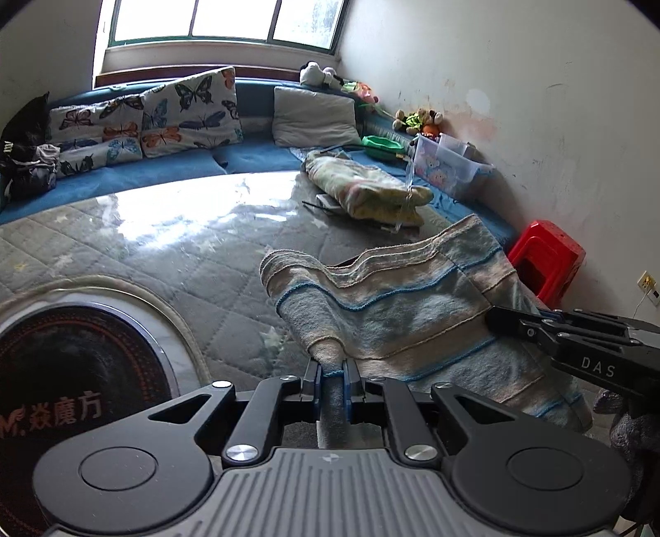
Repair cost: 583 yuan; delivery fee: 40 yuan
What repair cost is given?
583 yuan
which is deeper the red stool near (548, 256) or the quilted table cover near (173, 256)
The red stool
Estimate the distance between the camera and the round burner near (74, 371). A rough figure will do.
Approx. 7 inches
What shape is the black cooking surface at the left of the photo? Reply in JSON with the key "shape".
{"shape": "round"}
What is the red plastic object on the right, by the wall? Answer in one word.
Stool
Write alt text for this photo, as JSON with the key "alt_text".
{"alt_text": "A gripper holds cloth over a table with a shiny quilted cover, with a blue couch, cushions and toys in the background."}
